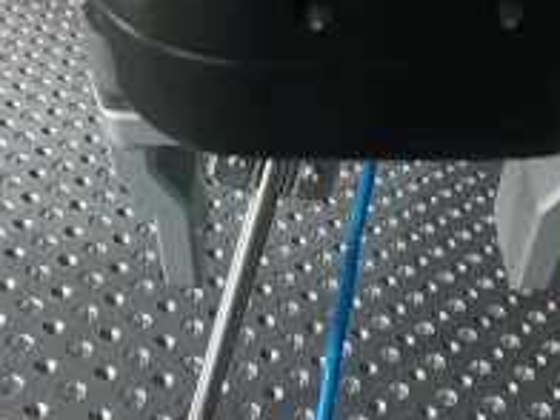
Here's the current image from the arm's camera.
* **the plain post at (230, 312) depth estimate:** 247 millimetres.
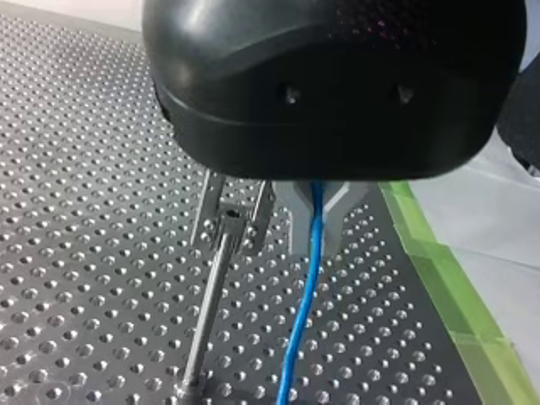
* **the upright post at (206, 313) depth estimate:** 255 millimetres.
